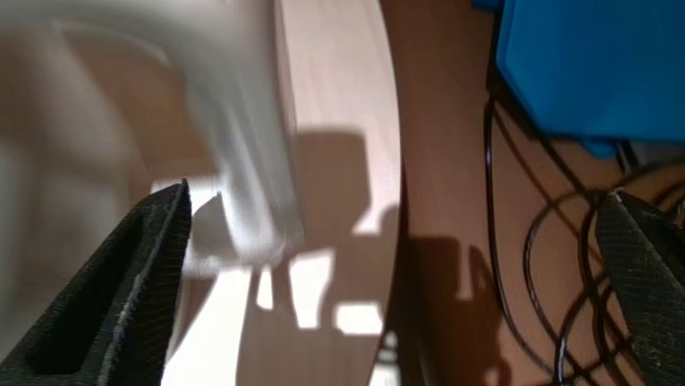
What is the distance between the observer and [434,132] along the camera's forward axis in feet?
1.833

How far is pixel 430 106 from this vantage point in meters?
0.568

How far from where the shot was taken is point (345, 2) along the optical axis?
24.3 cm

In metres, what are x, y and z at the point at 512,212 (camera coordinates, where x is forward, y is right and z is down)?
(0.535, 0.160, 0.019)

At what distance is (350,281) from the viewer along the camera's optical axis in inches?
8.33

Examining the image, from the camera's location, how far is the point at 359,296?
21.0cm

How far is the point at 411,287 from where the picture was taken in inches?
20.28

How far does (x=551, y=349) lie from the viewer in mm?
497

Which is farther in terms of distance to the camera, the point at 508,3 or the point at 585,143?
the point at 585,143

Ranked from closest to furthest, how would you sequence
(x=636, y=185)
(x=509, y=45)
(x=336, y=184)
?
(x=336, y=184), (x=509, y=45), (x=636, y=185)

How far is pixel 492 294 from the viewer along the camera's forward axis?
51.2 centimetres

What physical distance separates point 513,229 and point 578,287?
77 mm

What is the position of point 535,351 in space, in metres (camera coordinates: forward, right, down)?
(0.497, 0.170, 0.140)

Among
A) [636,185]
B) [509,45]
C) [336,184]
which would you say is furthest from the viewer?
[636,185]

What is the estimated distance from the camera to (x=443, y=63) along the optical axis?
0.584 meters

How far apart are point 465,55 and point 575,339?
295 mm

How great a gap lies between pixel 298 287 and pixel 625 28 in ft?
1.340

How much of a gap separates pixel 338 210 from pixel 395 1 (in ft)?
1.462

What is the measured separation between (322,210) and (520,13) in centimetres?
31.9

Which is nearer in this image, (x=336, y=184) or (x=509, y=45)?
(x=336, y=184)

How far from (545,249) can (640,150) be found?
0.414 feet

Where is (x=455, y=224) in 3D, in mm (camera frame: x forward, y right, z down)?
(531, 105, 29)

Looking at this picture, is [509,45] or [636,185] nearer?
[509,45]
